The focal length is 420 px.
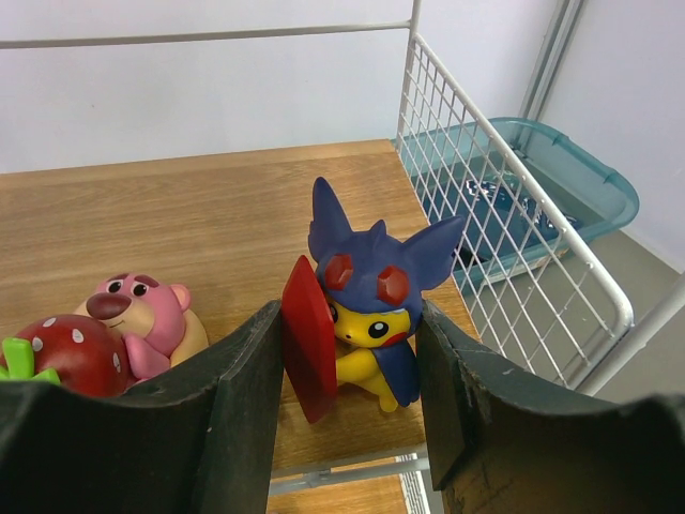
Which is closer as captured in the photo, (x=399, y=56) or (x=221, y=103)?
(x=221, y=103)

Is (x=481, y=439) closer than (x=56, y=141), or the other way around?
(x=481, y=439)

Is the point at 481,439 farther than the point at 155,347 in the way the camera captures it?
No

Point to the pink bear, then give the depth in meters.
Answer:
(139, 311), 0.135 meters

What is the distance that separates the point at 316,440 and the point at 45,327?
0.088 m

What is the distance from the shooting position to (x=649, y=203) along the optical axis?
0.606 meters

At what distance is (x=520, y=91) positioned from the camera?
2.311ft

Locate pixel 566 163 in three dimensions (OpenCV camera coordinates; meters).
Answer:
(0.314, -0.135, 0.595)

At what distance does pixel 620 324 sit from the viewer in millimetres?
98

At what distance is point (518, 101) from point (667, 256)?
0.341 metres

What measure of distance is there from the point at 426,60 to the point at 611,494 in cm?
23.0

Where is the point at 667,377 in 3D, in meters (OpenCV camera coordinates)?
(0.338, 0.127, 0.437)

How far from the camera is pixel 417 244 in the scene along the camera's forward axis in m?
0.116

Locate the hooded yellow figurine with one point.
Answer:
(369,289)

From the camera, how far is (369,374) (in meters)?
0.124

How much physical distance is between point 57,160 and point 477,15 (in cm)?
56.6

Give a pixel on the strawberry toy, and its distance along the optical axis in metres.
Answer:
(64, 353), 0.104 metres

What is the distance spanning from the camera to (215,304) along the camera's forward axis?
0.180 metres

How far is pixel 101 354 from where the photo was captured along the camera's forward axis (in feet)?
0.361

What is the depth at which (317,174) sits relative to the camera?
0.245 metres
